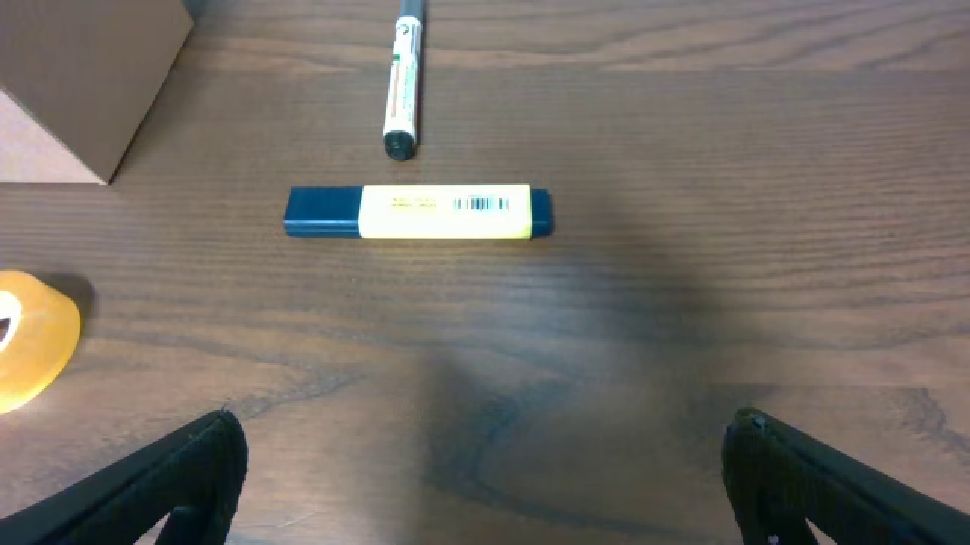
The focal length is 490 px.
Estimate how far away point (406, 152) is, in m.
0.243
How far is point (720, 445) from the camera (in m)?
0.176
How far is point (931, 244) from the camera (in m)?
0.214
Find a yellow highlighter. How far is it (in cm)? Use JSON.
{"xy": [361, 211], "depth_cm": 21.5}
